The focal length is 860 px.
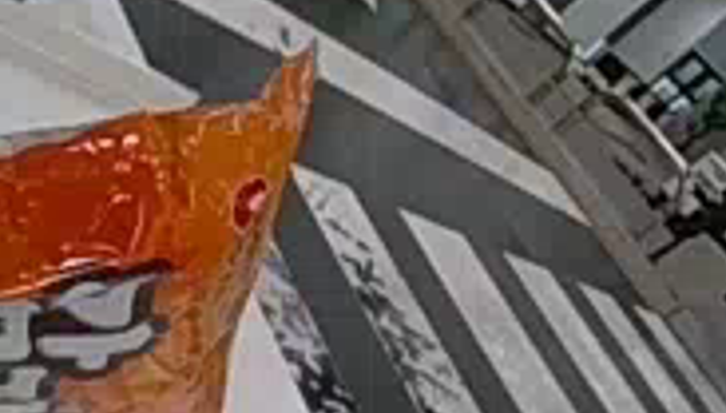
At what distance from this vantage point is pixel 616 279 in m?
6.095

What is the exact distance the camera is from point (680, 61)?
14.616 meters

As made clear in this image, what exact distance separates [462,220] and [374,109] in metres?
0.710

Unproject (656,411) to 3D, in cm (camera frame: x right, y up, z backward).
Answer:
(145.4, -104.1, -456.2)

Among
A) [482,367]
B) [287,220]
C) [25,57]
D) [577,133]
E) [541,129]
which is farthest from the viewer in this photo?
[577,133]

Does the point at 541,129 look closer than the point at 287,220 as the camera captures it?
No

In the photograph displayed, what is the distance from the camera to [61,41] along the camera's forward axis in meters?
0.681

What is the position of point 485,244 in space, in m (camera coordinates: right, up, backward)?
(0.569, -0.189, -4.299)

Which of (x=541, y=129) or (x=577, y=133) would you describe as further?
(x=577, y=133)

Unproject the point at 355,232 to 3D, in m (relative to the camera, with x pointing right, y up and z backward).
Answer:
(-0.039, -0.096, -3.145)

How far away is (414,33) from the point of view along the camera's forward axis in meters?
6.685

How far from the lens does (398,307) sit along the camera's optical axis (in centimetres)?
296.5

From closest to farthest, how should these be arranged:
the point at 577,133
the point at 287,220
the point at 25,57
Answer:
the point at 25,57, the point at 287,220, the point at 577,133

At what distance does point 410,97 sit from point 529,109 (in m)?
2.194

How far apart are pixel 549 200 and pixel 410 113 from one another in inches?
65.35

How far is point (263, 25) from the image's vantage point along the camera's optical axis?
4016mm

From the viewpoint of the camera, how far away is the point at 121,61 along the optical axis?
717 millimetres

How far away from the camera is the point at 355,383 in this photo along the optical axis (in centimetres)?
239.1

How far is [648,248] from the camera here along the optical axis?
271.37 inches

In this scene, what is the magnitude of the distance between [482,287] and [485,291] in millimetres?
43

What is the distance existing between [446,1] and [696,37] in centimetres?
778.1

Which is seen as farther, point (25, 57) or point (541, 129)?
point (541, 129)

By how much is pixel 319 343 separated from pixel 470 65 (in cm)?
550.3
